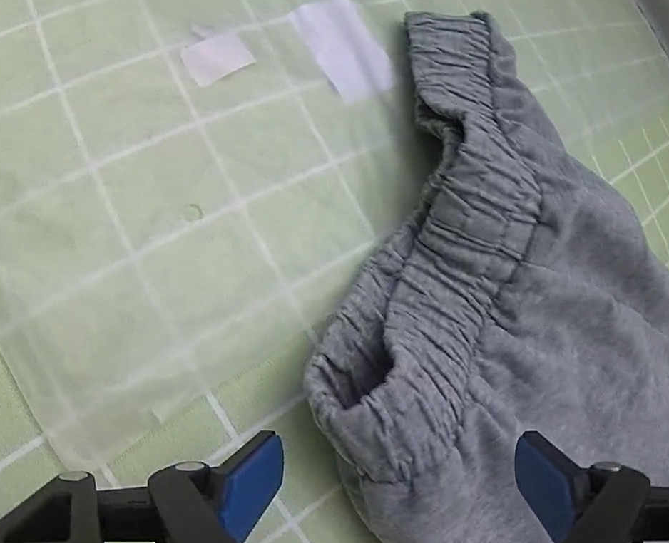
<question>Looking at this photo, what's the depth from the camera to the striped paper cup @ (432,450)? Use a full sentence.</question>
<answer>I can't find the striped paper cup in this picture.</answer>
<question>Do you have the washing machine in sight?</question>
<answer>no</answer>
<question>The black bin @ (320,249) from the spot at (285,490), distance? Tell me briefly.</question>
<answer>I can't see the black bin here.</answer>
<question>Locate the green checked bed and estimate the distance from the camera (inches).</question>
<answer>(44,226), 6.8 in</answer>
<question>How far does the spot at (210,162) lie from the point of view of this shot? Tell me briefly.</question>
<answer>Maybe 8.2 in.</answer>
